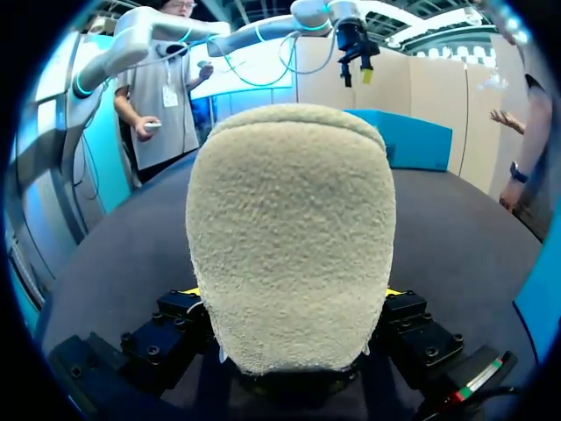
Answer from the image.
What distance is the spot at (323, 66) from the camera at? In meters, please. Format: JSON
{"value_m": 1.477}

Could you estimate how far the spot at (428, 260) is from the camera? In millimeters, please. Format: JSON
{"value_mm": 149}

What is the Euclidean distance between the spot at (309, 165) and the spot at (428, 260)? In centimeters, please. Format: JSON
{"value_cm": 17.9}

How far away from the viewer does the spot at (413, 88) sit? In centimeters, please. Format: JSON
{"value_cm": 150.9}

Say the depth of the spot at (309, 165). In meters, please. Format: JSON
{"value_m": 0.047}

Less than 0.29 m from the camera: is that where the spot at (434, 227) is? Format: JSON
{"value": true}

